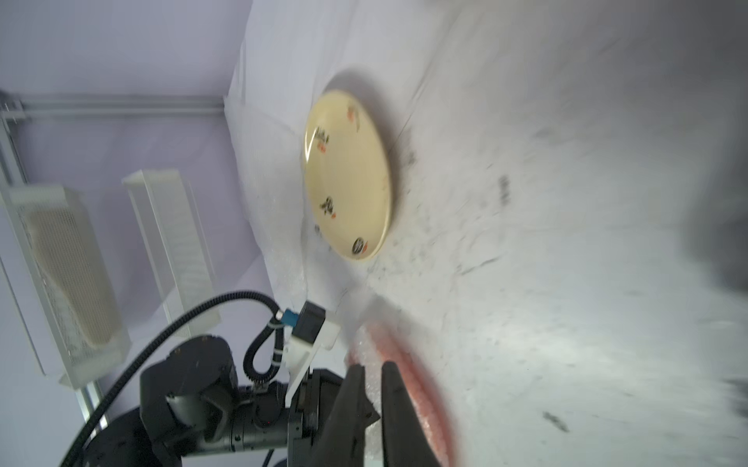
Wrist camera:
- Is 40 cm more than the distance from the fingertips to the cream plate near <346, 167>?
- Yep.
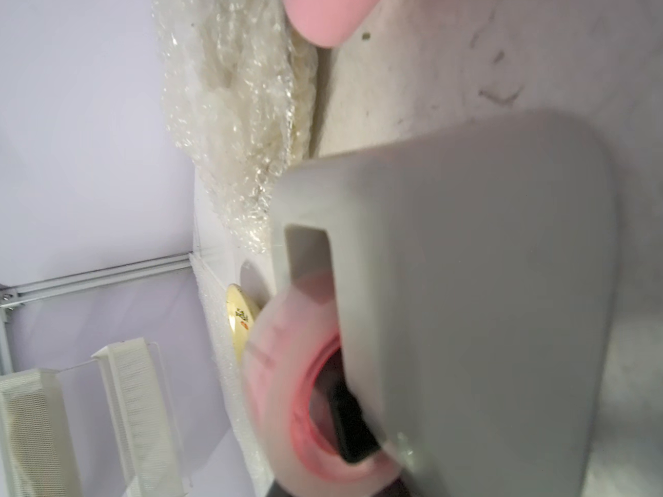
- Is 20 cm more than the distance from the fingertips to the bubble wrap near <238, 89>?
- Yep.
